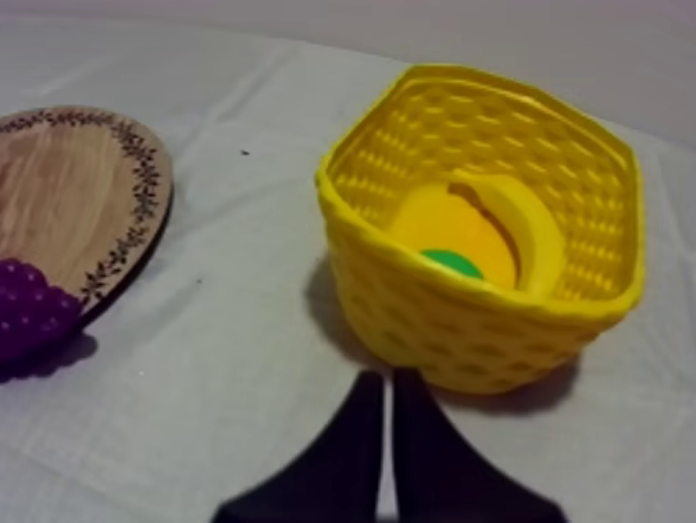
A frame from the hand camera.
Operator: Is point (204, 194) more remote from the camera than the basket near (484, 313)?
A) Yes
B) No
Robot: A
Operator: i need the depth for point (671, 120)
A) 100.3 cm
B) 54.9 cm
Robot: B
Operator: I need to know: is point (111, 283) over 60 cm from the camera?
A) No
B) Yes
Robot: A
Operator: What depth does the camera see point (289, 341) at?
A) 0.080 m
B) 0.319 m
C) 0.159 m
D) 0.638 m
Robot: B
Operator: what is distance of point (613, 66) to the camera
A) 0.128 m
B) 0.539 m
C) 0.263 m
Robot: B
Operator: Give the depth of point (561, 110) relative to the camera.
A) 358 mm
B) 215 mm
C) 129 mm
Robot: A
